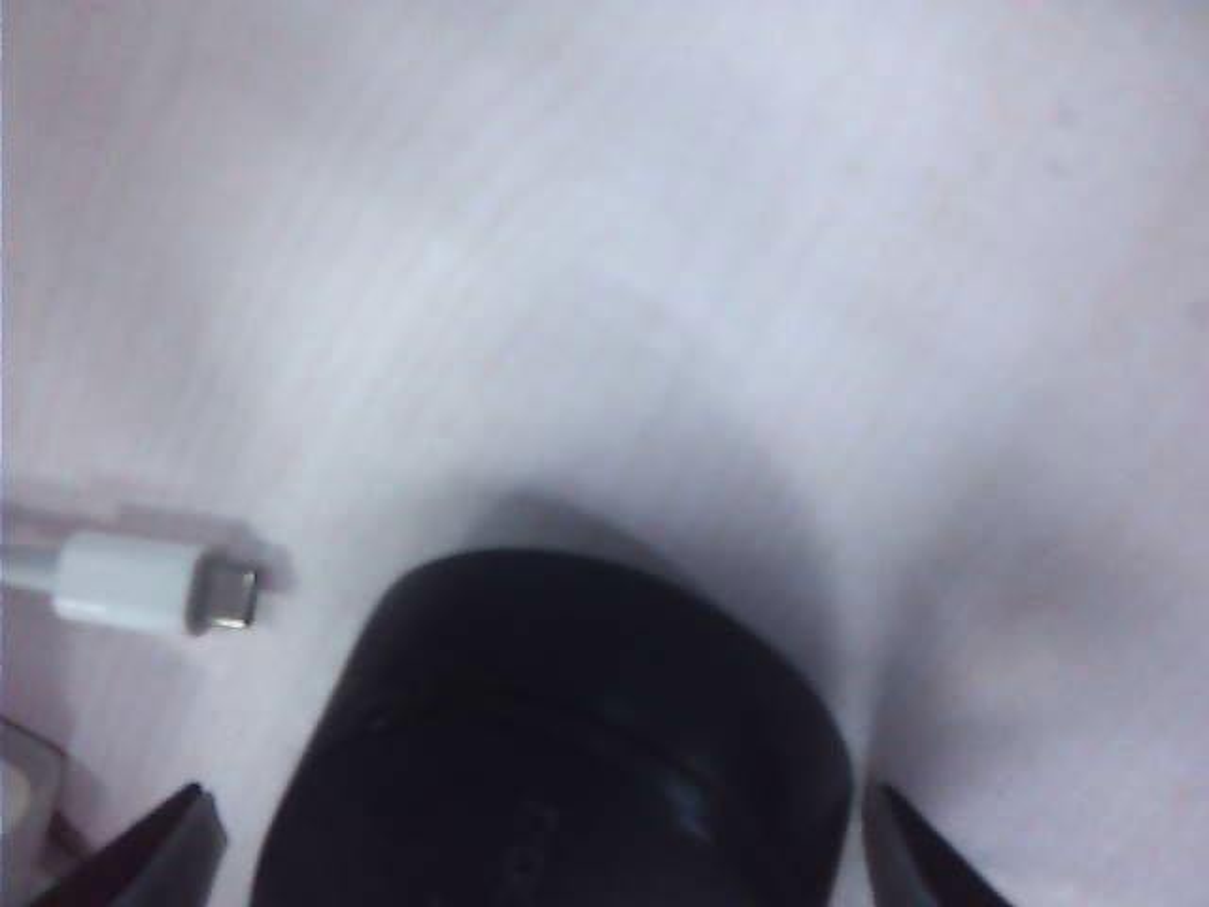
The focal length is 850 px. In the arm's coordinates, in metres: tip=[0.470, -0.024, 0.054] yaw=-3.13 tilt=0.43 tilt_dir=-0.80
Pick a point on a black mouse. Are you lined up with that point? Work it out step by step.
Black mouse: pixel (558, 745)
Where the gripper would land: (536, 799)
Offset right in the image: about 0.007 m
Offset up in the image: about 0.014 m
Image right, in the arm's axes = (cos(yaw), sin(yaw)) = (cos(-3.13), sin(-3.13)) = (-1.000, -0.012)
Image up, in the arm's axes = (-sin(yaw), cos(yaw)) = (0.012, -1.000)
Move = offset right * image right + offset up * image up = 0.007 * (-1.000, -0.012) + 0.014 * (0.012, -1.000) = (-0.007, -0.014) m
Target = tip + move = (0.470, -0.024) + (-0.007, -0.014) = (0.463, -0.038) m
Distance to move = sqrt((-0.007)^2 + (-0.014)^2) = 0.016 m
Lined up (within 0.02 m)? 0.016 < 0.02, so yes
